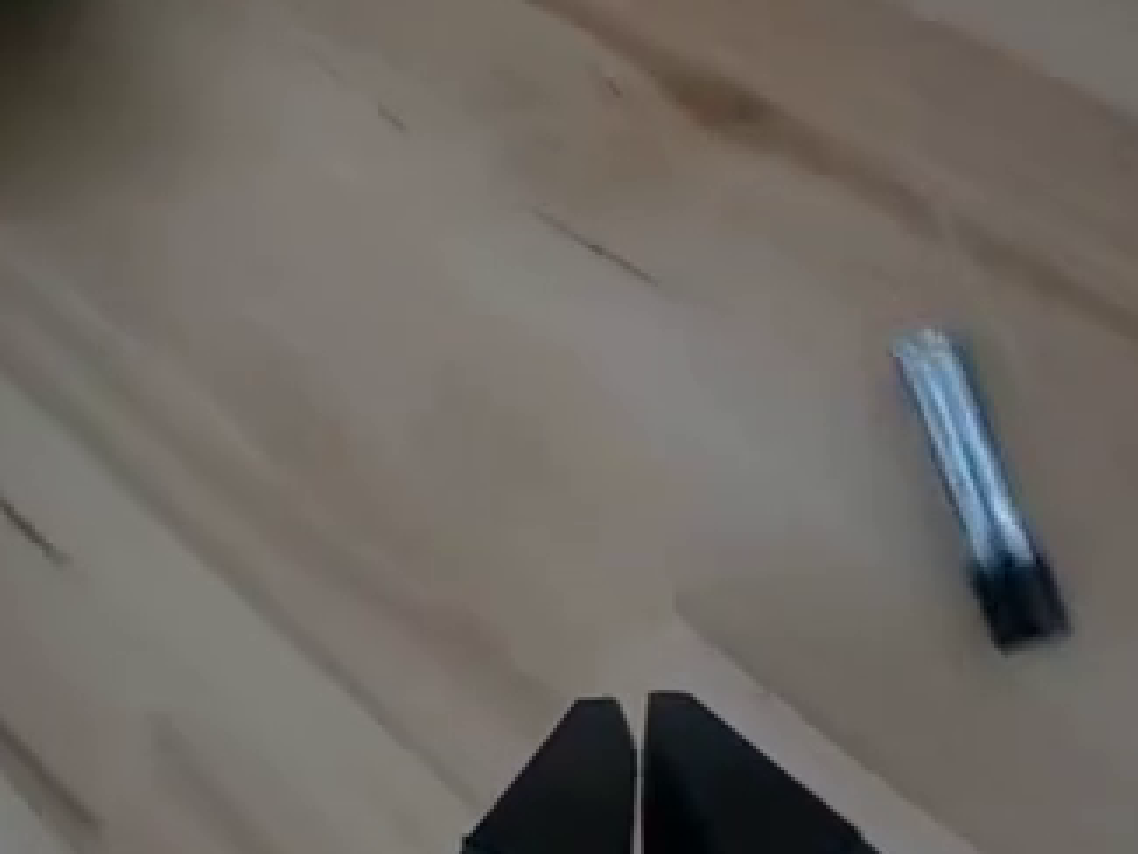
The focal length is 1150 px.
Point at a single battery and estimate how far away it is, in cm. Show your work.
Pixel: (978, 537)
Edge pixels: (916, 334), (1036, 641)
Apparent span = sqrt((1036 - 916)^2 + (641 - 334)^2) = 330 px
Actual span ≈ 4.6 cm
Depth = focal length * actual span / apparent span = 1150 * 4.6 / 330 = 16.0 cm
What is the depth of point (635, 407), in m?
0.182
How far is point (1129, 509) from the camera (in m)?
0.152
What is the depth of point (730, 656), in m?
0.176
